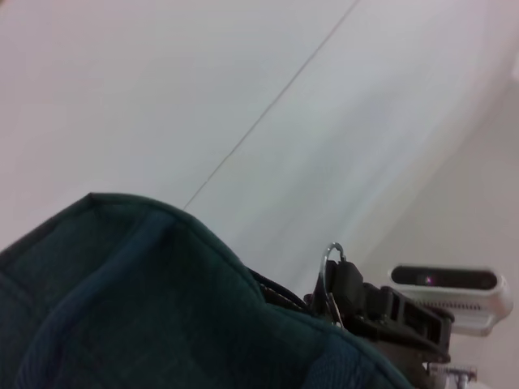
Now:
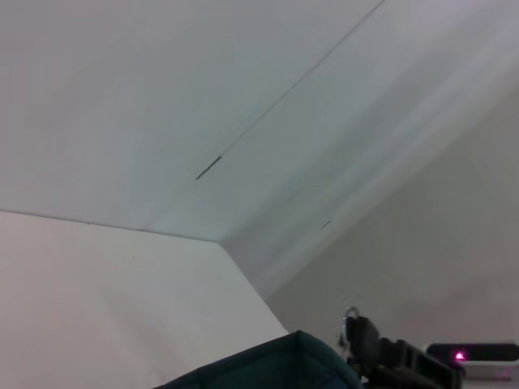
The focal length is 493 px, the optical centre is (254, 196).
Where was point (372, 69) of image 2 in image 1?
[298, 139]
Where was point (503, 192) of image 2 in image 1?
[449, 260]
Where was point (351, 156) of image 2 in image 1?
[299, 226]
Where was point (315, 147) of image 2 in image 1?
[262, 213]
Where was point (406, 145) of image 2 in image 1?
[350, 219]
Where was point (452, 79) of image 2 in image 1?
[374, 154]
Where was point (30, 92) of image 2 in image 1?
[13, 144]
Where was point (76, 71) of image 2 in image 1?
[50, 127]
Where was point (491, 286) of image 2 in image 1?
[459, 353]
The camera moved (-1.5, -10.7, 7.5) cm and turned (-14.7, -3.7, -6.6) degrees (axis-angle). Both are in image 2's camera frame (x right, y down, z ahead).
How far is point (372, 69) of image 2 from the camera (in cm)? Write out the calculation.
Match in image 1: (298, 139)
Lens distortion: small
Without the rotation = (298, 139) rotated by (14.7, 3.7, 6.6) degrees = (349, 11)
Parallax in y = 11 - 69 = -58 px
Pixels from centre = 11 - 196 = -185 px
Depth = (focal length * move down - pixels from centre * move ahead) / parallax = (493 * (-10.7) - (-185) * 7.5) / (-58) = (-5275.1 - (-1387.5)) / (-58) = -3887.6 / (-58) = 67.0 cm
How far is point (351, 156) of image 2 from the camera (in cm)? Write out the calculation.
Match in image 1: (299, 226)
Lens distortion: small
Without the rotation = (299, 226) rotated by (14.7, 3.7, 6.6) degrees = (336, 105)
Parallax in y = 105 - 156 = -51 px
Pixels from centre = 105 - 196 = -91 px
Depth = (focal length * move down - pixels from centre * move ahead) / parallax = (493 * (-10.7) - (-91) * 7.5) / (-51) = (-5275.1 - (-682.5)) / (-51) = -4592.6 / (-51) = 90.1 cm
